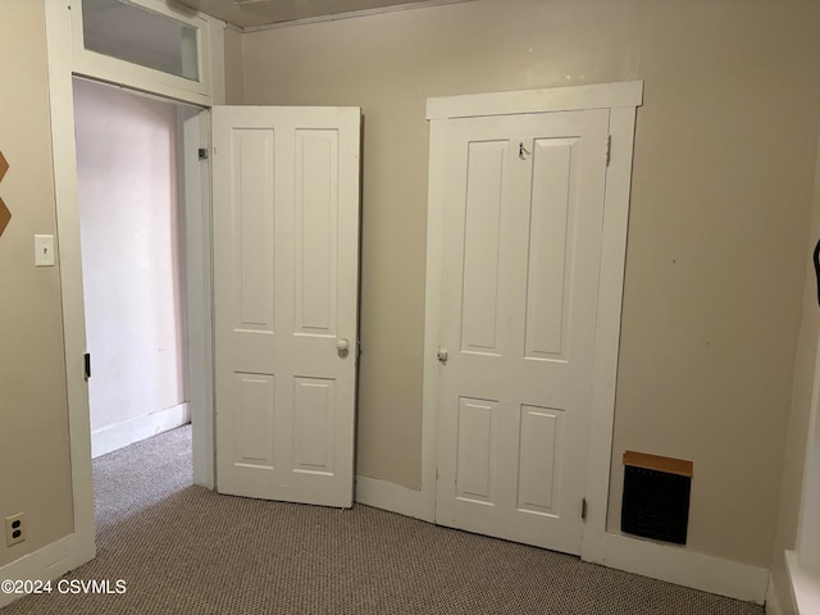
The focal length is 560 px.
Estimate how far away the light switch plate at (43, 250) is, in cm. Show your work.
Edges: (44, 234), (45, 266)
Actual span ≈ 12.5 cm
Span in pixels = √((45 - 44)² + (266 - 234)²) = 32 px
Depth = focal length × actual span / span in pixels = 560 × 12.5 / 32 = 218.8 cm
